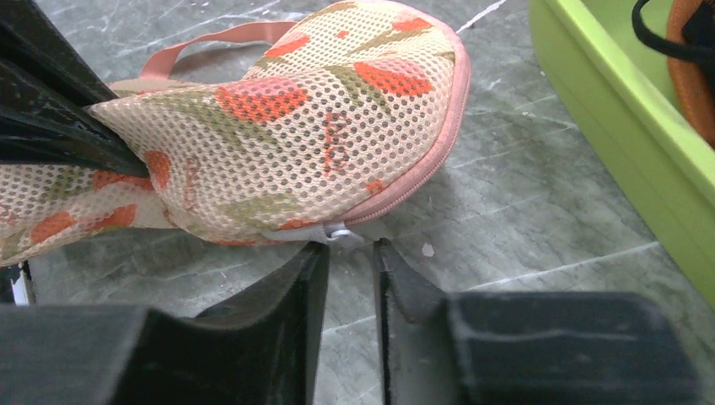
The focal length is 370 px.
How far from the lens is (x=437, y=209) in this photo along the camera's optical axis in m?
0.217

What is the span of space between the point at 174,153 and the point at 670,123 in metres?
0.175

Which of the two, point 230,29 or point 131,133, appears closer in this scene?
point 131,133

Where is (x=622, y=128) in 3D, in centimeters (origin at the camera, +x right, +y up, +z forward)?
(11.6, 3.2, 16.2)

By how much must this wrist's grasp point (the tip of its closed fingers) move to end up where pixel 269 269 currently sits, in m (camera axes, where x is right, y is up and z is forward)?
(-0.051, -0.022, 0.070)

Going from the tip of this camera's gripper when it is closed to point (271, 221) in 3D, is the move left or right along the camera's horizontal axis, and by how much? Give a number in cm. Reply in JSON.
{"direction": "left", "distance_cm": 2.4}

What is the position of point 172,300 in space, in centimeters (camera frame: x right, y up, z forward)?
(-11.7, -6.1, 22.2)

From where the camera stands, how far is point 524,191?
0.212 m

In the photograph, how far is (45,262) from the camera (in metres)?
0.250

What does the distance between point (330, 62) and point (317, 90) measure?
6.4 cm

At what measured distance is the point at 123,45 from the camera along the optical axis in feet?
1.096

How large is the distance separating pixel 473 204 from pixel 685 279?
0.354 feet

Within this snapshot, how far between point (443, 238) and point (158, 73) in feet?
0.873

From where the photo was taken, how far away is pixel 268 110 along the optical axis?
0.393 ft

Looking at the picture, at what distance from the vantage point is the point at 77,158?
5.80 inches

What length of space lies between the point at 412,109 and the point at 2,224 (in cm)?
18.0

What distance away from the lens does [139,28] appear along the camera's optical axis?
34.1 centimetres

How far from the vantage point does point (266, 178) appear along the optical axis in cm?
11.9

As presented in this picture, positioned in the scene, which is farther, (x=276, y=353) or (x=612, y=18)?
(x=612, y=18)

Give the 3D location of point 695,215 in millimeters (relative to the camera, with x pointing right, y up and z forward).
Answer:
(129, -6, 141)

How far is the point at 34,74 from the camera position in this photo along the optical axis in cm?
11.4

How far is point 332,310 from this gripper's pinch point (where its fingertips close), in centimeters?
6.9

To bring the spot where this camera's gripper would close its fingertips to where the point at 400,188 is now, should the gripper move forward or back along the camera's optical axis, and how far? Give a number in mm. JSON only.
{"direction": "back", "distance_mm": 24}

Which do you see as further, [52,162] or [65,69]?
[52,162]

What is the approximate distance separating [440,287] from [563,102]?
0.439ft

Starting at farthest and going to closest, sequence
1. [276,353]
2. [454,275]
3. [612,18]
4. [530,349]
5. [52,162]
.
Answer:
[612,18] > [454,275] > [52,162] > [276,353] > [530,349]

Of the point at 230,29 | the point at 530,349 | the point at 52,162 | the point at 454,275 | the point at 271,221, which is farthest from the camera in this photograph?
the point at 230,29
